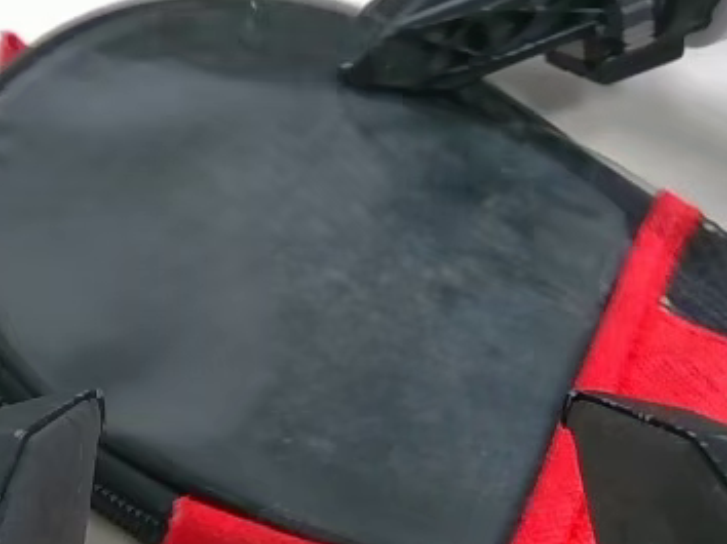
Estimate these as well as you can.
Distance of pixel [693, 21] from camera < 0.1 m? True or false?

False

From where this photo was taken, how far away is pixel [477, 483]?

15.9 cm, roughly.

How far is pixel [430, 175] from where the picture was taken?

Estimated at 22.2 cm.

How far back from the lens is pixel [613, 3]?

It's 24.7 cm away.

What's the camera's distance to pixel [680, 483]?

Its depth is about 8.1 cm.

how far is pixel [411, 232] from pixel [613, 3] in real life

About 9.8 cm.

